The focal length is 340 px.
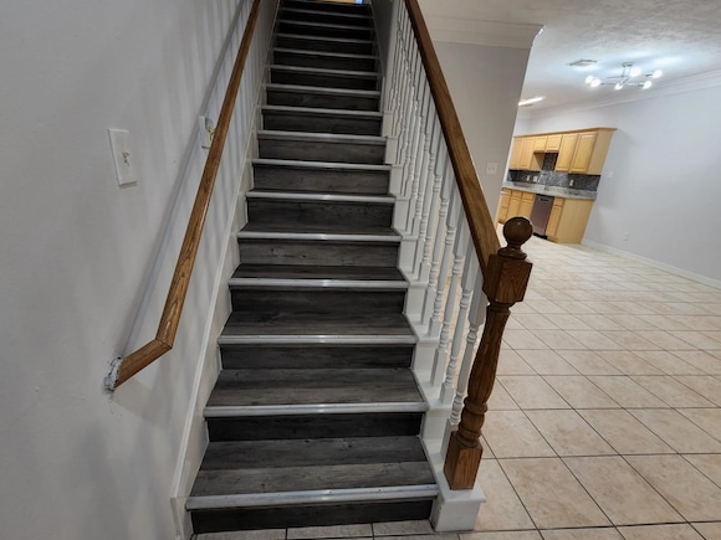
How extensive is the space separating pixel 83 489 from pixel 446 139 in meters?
1.49

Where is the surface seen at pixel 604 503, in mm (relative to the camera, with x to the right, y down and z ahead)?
(1086, 1044, 1550)

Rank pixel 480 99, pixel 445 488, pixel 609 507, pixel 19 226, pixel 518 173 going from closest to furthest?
pixel 19 226, pixel 445 488, pixel 609 507, pixel 480 99, pixel 518 173

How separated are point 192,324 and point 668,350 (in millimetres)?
3668

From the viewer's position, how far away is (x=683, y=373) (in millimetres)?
2646

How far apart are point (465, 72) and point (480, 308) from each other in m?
3.39

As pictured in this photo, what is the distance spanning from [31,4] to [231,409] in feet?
4.20

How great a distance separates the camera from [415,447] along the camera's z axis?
1.47 m

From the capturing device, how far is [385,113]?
2522 mm

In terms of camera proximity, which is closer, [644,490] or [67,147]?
[67,147]

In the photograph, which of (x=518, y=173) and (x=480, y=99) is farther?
(x=518, y=173)

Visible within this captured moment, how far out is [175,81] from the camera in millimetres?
1107

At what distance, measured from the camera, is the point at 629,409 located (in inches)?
86.5

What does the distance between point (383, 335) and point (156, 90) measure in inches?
49.5

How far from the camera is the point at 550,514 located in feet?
4.84

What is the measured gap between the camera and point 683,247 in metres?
5.20

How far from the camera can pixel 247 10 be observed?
2053 mm

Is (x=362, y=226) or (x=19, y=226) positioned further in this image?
(x=362, y=226)

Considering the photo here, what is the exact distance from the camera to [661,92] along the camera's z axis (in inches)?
217

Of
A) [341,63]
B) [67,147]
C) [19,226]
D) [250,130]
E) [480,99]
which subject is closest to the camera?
[19,226]

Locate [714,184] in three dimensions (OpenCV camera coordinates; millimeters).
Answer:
(4737, -1146, 4809)

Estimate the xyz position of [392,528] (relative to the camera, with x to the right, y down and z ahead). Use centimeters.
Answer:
(12, 102, 134)

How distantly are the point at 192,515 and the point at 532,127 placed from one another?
418 inches
